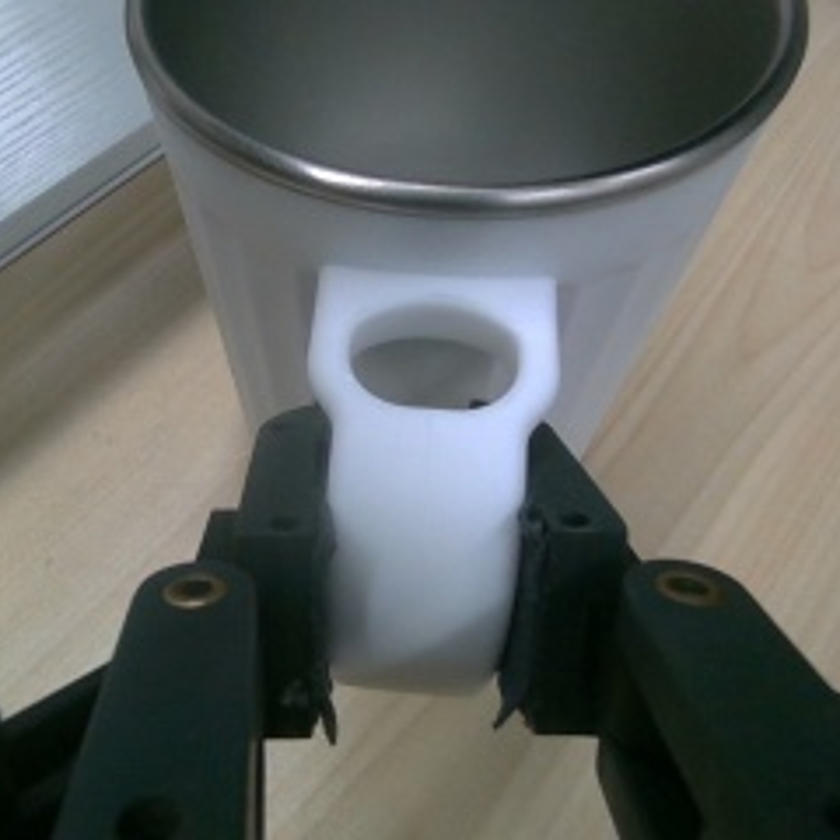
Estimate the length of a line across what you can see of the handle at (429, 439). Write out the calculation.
True size ≈ 4.7 cm
Edges: (417, 687), (438, 278)
Apparent size = √((438 - 417)² + (687 - 278)²) = 410 px
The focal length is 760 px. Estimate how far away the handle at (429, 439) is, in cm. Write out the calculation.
Depth = focal length × true size / apparent size = 760 × 4.7 / 410 = 8.7 cm
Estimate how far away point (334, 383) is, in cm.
8.6
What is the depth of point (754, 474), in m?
0.181
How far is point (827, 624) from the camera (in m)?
0.163
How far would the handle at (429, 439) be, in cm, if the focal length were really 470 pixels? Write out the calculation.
Depth = focal length × true size / apparent size = 470 × 4.7 / 410 = 5.4 cm
